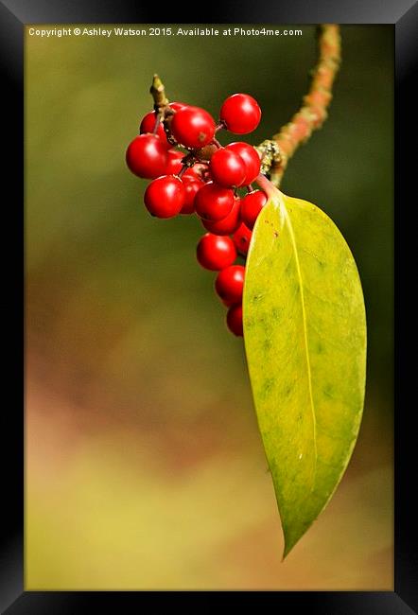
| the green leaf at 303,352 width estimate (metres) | 0.02 |
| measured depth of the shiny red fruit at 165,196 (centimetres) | 22 |
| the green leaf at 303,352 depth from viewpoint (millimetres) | 221 |
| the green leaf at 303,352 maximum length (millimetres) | 69 |
